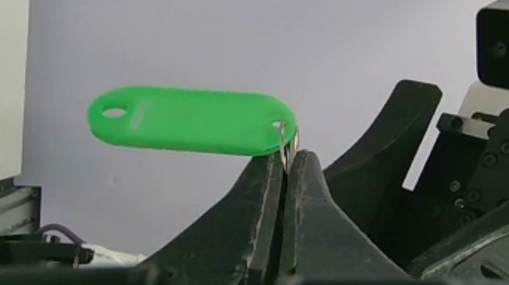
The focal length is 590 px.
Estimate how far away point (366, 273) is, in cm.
7.3
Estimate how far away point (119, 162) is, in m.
0.798
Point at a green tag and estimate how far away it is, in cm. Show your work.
Pixel: (148, 118)
Endpoints: (88, 113), (294, 127)
Size in pixels = √((294 - 88)² + (127 - 113)²) = 206 px
True size ≈ 4.7 cm
Depth = focal length · true size / size in pixels = 590 · 4.7 / 206 = 13.5 cm
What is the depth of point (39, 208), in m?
0.791
